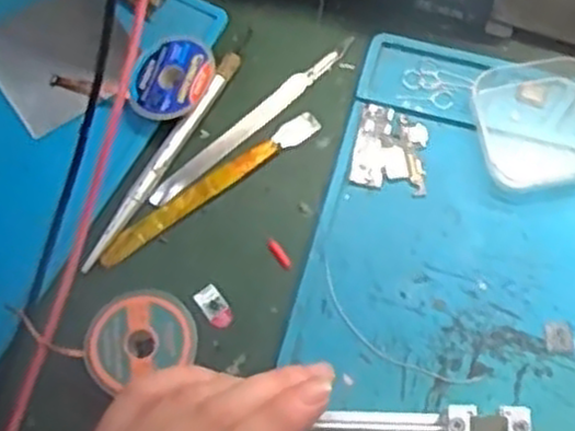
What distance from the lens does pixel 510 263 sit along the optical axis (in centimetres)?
37.4

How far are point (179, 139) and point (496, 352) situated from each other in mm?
180

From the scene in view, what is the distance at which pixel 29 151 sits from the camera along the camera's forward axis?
0.402 metres

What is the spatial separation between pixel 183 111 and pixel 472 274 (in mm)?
158

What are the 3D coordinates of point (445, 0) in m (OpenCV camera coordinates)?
(0.078, -0.107, 0.397)

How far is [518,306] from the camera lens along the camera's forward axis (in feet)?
1.201

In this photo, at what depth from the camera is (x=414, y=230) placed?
38.1cm

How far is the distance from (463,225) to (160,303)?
0.470ft

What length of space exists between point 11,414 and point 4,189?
0.105 meters

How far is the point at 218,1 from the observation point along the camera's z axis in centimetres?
43.1

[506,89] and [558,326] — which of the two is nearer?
[558,326]

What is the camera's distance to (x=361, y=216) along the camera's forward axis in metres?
0.386

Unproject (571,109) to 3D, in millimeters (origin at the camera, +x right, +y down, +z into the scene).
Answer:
(141, -52, 393)

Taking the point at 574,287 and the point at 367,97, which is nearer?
the point at 574,287

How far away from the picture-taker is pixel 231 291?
380 mm

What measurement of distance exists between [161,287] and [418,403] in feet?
0.415

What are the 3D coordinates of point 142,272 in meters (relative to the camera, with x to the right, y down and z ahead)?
(-0.065, 0.026, 0.382)

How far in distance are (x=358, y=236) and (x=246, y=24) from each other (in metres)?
0.131

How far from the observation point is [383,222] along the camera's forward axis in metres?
0.383

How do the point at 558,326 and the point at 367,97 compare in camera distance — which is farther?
the point at 367,97

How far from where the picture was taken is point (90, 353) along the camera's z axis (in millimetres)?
359
